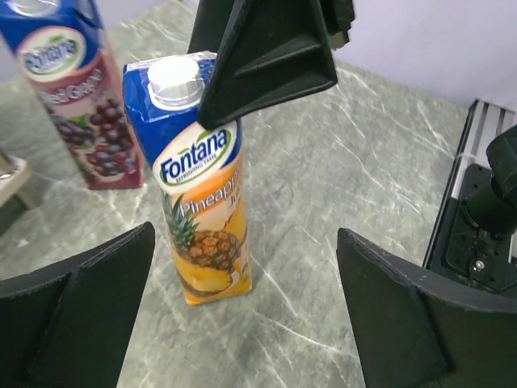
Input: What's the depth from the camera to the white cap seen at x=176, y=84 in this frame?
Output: The white cap seen at x=176, y=84 sits about 168 mm away.
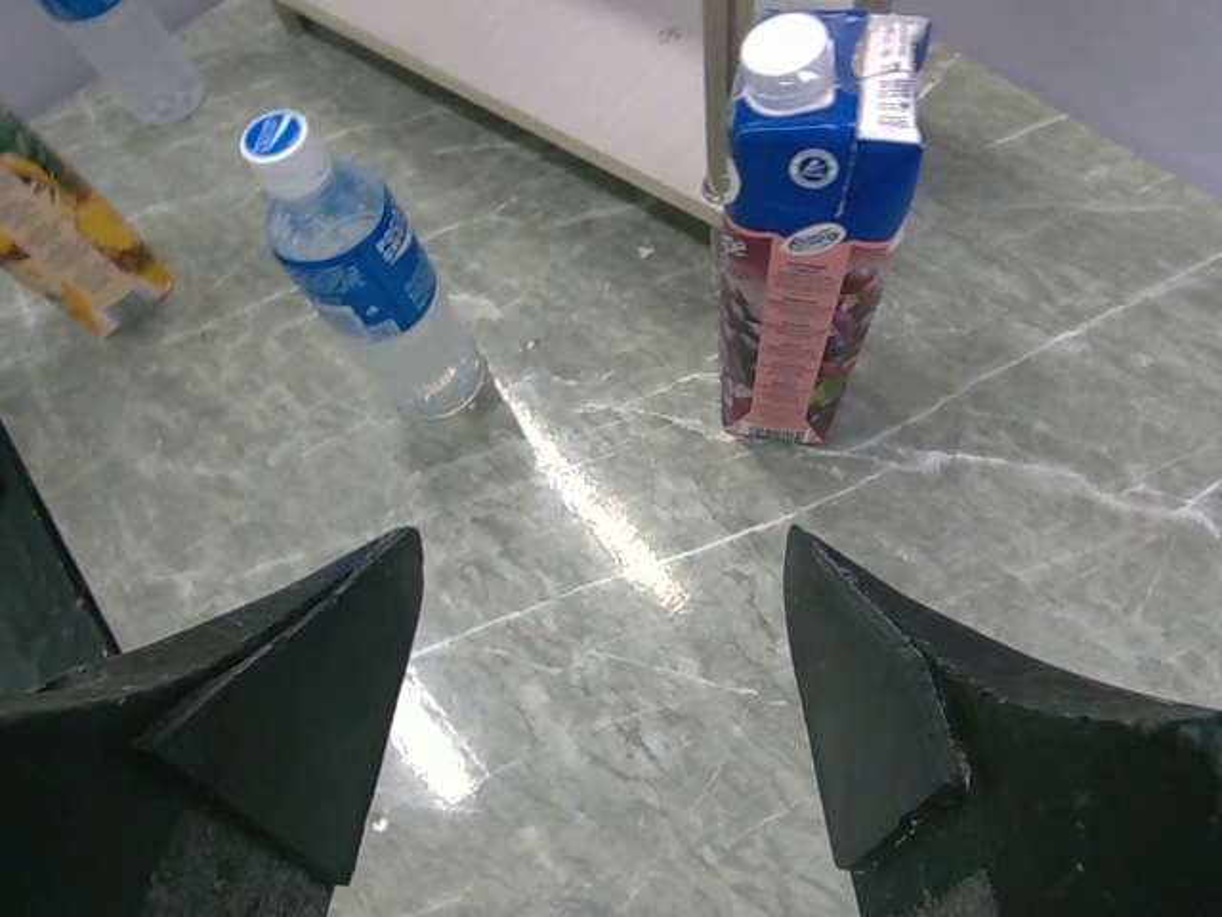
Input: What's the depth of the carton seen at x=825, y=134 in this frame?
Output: The carton seen at x=825, y=134 sits about 249 mm away.
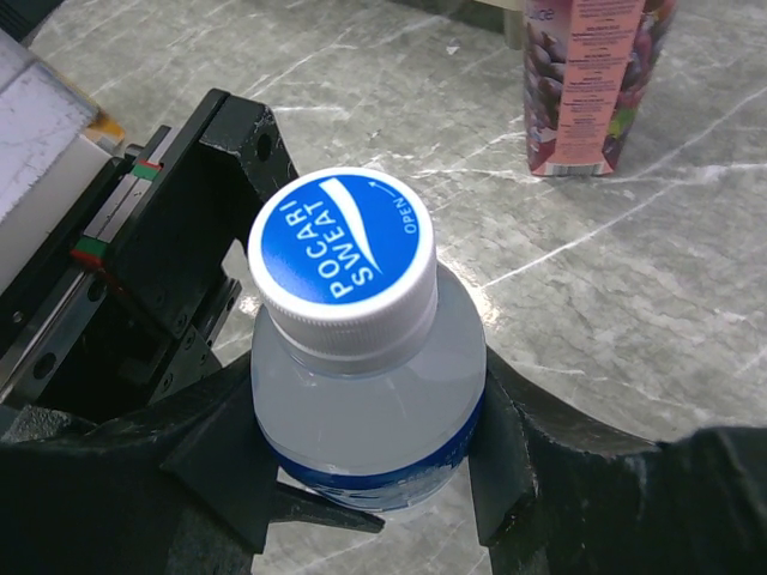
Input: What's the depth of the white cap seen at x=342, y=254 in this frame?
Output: The white cap seen at x=342, y=254 sits about 75 mm away.
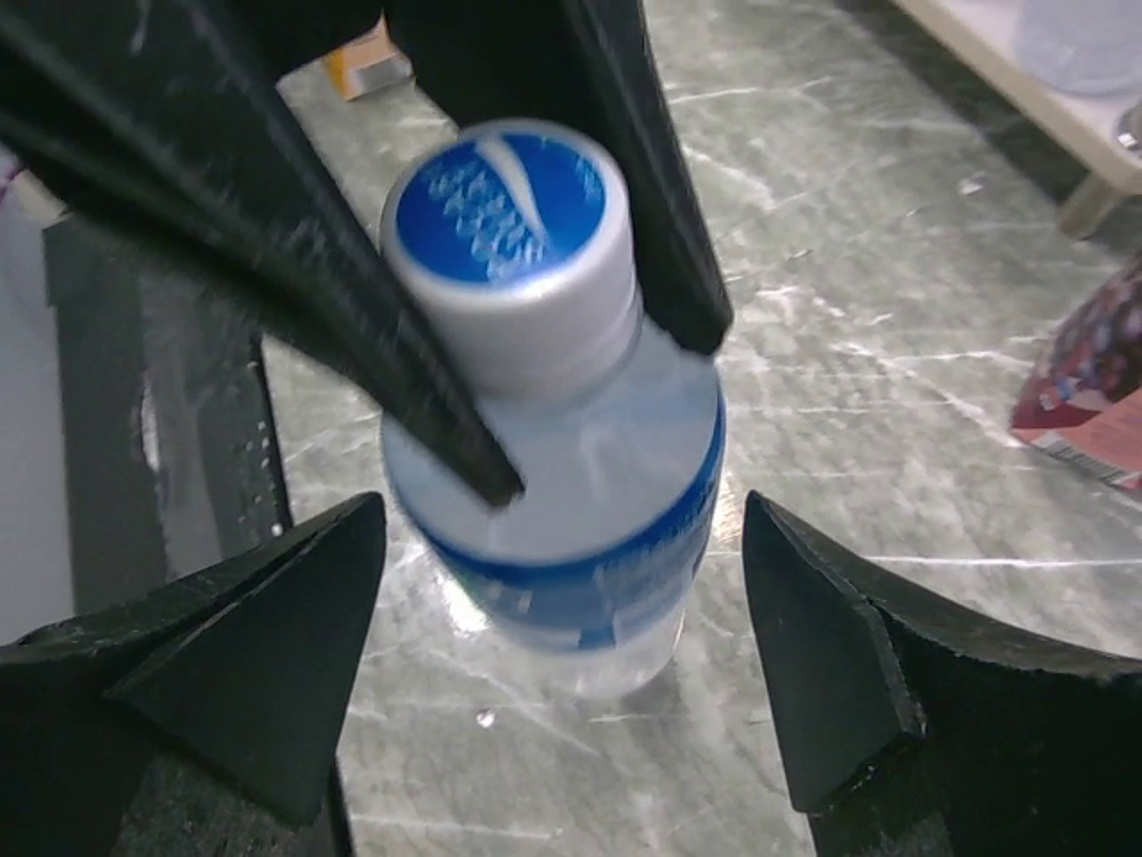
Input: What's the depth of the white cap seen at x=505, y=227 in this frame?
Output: The white cap seen at x=505, y=227 sits about 79 mm away.
